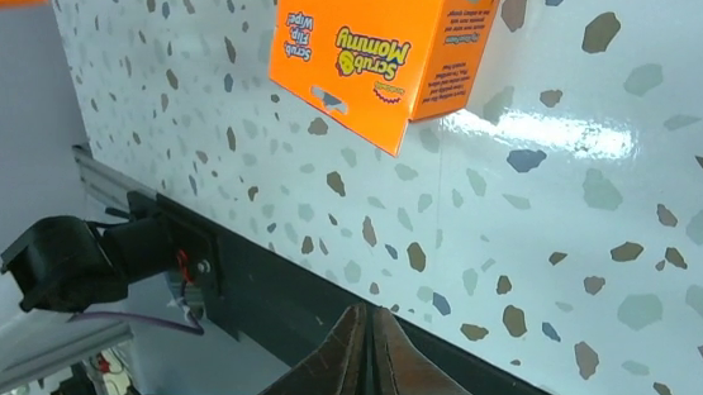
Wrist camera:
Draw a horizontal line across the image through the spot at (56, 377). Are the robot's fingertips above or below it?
above
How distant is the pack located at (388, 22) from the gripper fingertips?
13.2 centimeters
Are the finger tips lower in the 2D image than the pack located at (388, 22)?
yes
